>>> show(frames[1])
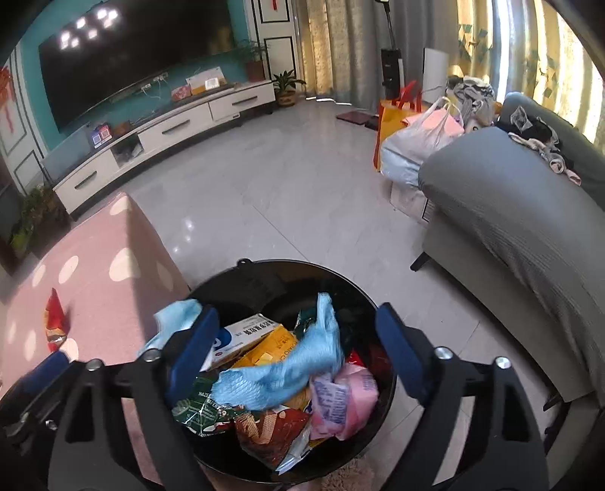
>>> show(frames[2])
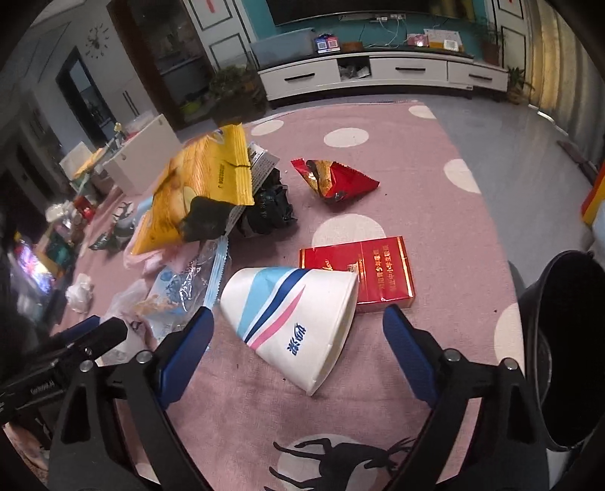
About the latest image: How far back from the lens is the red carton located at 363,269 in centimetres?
17.4
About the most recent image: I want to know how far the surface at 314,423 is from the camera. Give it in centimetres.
13.1
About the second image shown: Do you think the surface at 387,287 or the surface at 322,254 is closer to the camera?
surface at 387,287
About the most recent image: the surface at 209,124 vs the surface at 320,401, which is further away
surface at 209,124
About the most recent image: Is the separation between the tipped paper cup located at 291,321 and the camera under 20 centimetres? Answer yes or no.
yes
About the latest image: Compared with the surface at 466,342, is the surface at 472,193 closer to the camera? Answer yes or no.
no
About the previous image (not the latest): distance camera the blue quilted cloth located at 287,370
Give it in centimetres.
16.4
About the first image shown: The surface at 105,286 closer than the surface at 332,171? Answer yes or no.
yes
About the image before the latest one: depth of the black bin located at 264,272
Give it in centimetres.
24.1
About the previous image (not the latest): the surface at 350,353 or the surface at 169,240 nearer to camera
surface at 350,353
